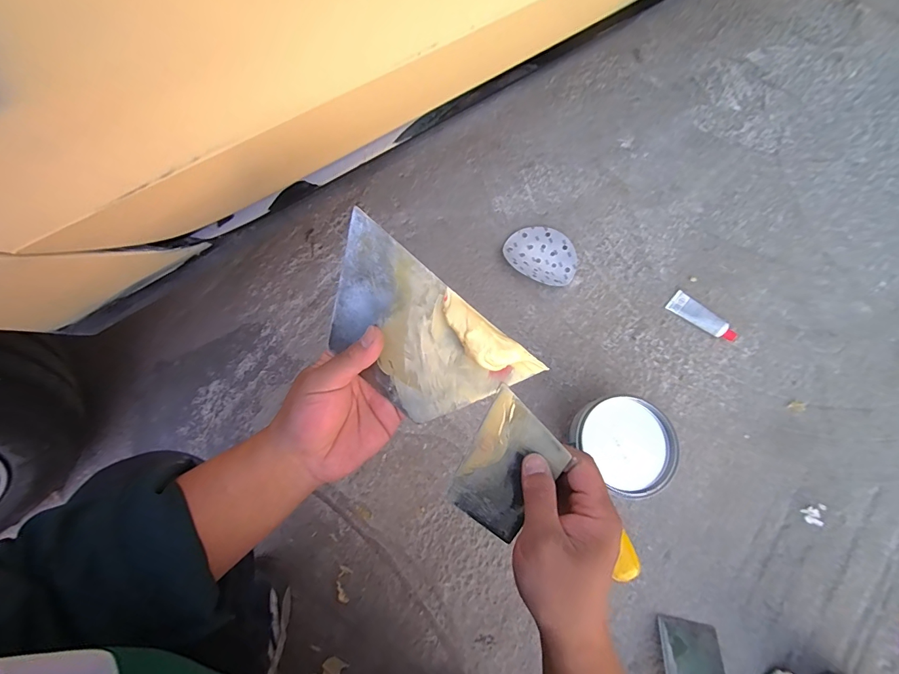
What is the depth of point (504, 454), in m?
0.334
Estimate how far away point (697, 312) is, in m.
0.725
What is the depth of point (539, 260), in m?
0.755
